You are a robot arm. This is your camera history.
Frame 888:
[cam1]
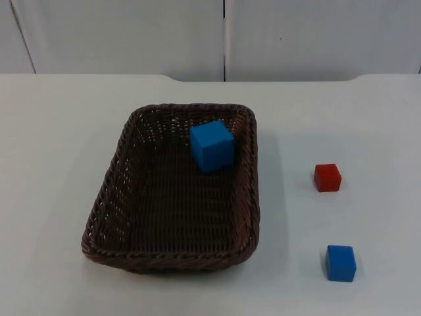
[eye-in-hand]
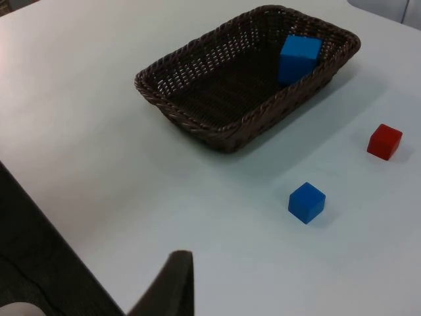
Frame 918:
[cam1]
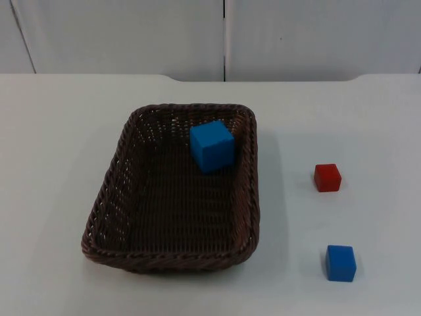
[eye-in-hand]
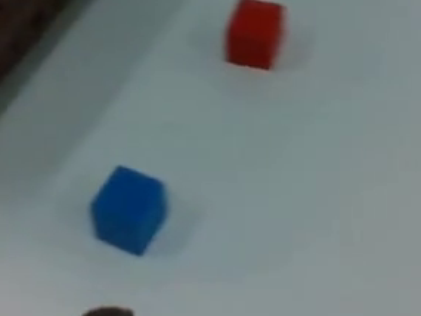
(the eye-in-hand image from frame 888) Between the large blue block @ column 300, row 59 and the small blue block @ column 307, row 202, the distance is 23.2 cm.
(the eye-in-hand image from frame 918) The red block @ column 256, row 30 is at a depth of 54.1 cm.
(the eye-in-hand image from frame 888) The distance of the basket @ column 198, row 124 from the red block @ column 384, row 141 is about 23.8 cm.
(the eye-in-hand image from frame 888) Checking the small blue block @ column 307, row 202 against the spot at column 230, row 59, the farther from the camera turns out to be the spot at column 230, row 59.
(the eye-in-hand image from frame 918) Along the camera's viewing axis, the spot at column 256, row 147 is 52.0 cm out.
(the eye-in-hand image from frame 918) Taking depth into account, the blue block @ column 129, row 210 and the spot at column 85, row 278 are 4.3 cm apart.
